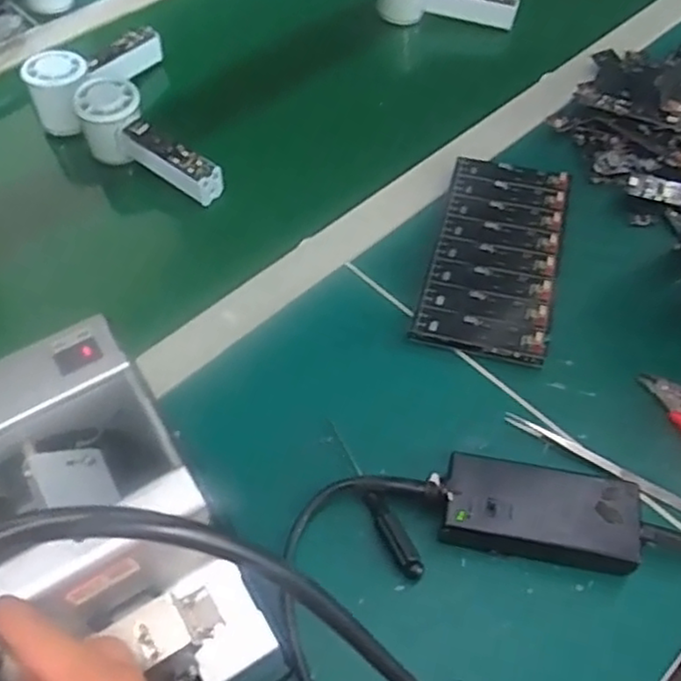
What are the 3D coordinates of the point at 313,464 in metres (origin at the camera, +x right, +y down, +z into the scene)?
(-0.018, 0.083, 0.468)

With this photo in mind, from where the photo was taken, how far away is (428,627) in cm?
41.2

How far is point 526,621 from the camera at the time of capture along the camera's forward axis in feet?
1.358

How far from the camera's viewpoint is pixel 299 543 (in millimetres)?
437

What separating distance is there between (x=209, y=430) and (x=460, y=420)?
0.564ft

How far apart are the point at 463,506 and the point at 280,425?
0.453 ft

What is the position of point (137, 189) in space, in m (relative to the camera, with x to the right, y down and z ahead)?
(-0.198, -0.148, 0.684)

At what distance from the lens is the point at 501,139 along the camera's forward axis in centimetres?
65.4

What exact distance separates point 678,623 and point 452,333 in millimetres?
233

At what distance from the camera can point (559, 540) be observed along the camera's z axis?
16.23 inches

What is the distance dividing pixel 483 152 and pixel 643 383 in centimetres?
26.4

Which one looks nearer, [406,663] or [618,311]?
[406,663]

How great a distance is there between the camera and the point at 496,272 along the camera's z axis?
21.47 inches

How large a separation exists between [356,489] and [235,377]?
121 mm

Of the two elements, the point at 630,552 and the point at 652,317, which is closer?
the point at 630,552

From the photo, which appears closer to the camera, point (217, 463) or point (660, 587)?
point (660, 587)

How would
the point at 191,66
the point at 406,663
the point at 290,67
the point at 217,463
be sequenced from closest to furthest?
the point at 406,663 → the point at 217,463 → the point at 290,67 → the point at 191,66

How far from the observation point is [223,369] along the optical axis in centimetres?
50.5

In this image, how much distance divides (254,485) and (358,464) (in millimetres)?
70

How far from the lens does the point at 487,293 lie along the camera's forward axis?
21.00 inches

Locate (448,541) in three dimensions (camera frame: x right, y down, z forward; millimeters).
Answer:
(66, 124, 433)

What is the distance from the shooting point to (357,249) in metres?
0.583

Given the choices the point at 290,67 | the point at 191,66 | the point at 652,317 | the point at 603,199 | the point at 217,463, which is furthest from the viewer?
the point at 191,66
